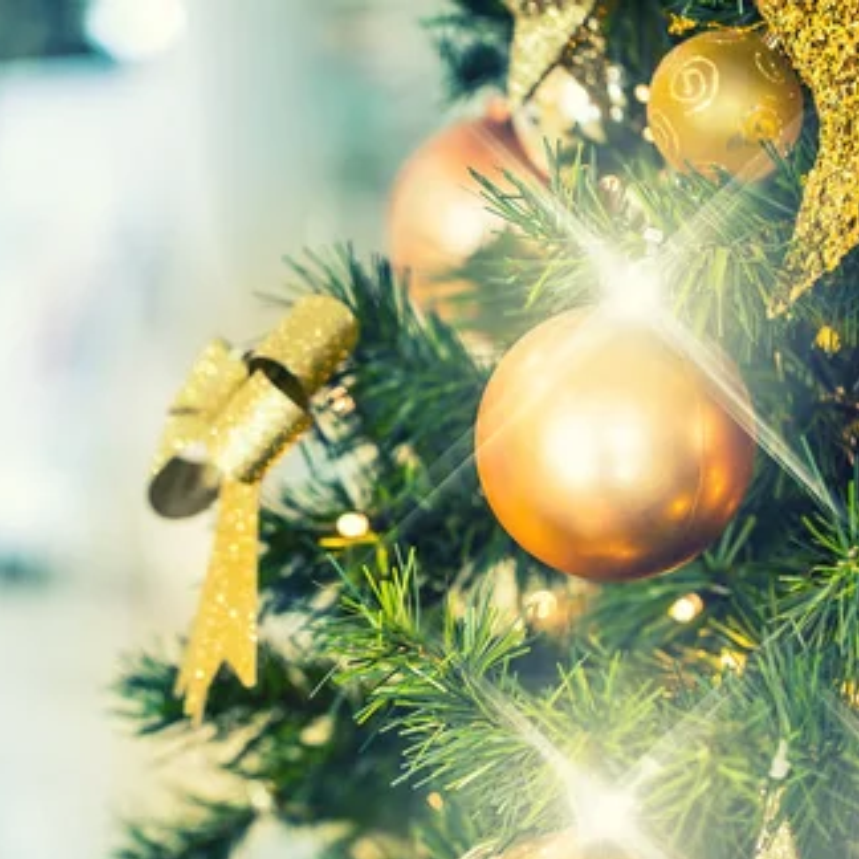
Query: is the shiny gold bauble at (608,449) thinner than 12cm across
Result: yes
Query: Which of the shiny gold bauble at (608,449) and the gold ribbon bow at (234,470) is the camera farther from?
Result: gold ribbon bow
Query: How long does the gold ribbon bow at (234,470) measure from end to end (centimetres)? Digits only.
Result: 13.4
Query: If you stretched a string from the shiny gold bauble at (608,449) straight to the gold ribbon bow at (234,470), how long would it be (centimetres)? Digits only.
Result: 14.1
